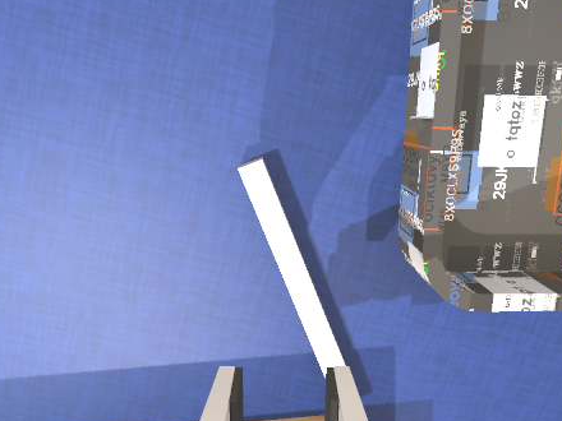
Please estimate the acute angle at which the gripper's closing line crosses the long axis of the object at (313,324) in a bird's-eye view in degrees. 68
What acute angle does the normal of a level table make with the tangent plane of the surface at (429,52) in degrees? 0
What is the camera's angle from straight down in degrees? 13
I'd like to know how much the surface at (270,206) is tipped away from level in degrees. 0
